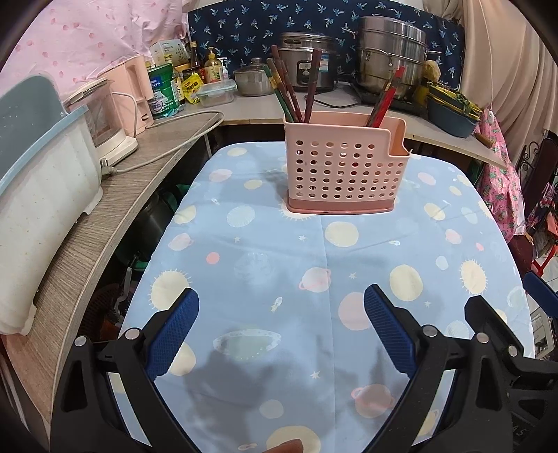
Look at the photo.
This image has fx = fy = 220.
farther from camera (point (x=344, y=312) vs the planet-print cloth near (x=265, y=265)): planet-print cloth near (x=265, y=265)
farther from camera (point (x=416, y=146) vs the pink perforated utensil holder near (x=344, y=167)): point (x=416, y=146)
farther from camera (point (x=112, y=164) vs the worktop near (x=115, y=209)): point (x=112, y=164)
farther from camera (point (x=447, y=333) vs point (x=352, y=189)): point (x=352, y=189)
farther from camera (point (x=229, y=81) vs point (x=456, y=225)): point (x=229, y=81)
